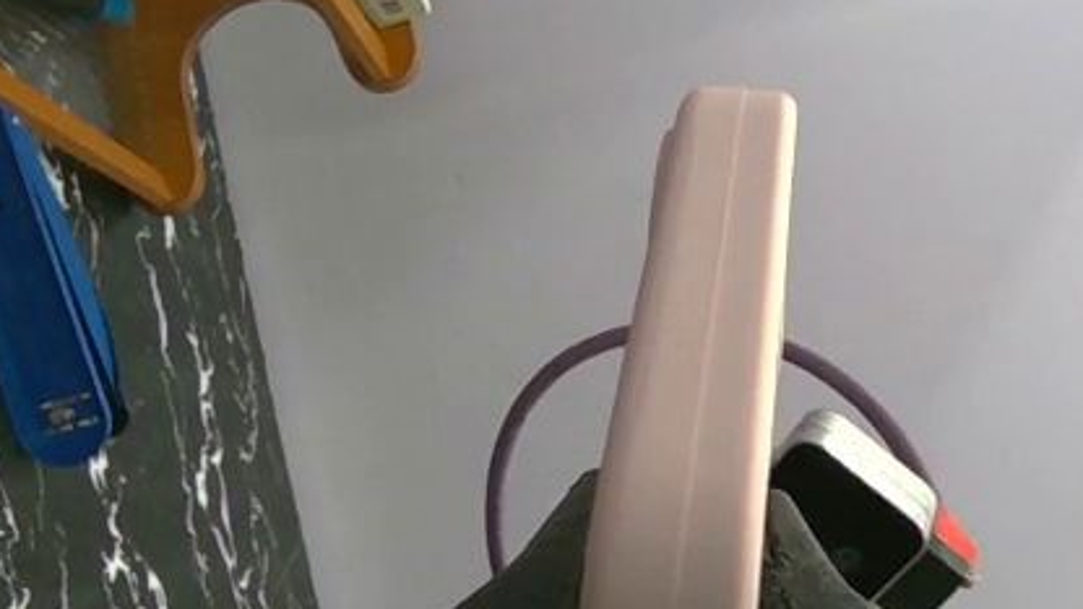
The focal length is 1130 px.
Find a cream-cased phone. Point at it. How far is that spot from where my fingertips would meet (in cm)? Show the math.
Where the fingertips would meet: pixel (680, 509), depth ≈ 14.9 cm
Cream-cased phone: pixel (675, 527), depth ≈ 8.2 cm
Forward = object depth - fingertip depth = 8.2 - 14.9 = -6.7 cm
Right of the fingertips ≈ 0.1 cm
Down from the fingertips ≈ -0.7 cm
Total distance = sqrt(forward^2 + right^2 + down^2) = sqrt((-6.7)^2 + 0.1^2 + (-0.7)^2) = 6.7 cm
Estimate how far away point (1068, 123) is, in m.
0.828
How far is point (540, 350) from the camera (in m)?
0.813
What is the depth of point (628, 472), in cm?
8.5
